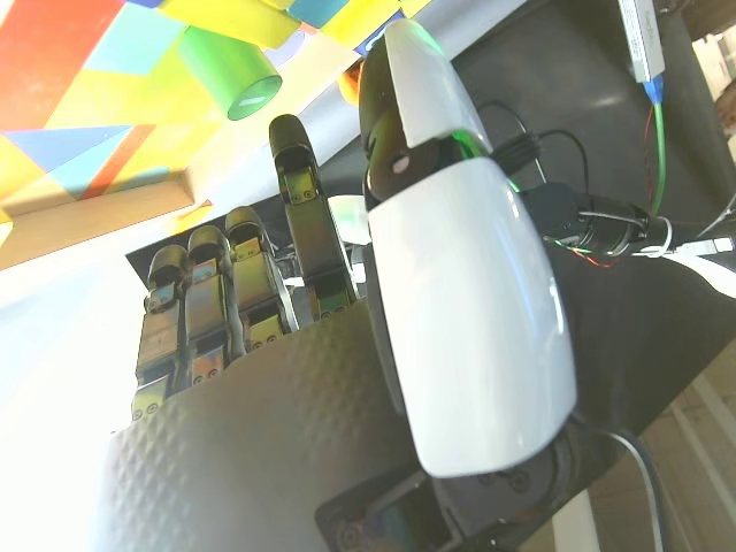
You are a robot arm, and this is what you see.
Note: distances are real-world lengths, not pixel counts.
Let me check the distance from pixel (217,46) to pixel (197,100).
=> That's roughly 4.8 centimeters.
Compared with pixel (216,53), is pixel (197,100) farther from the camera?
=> Yes
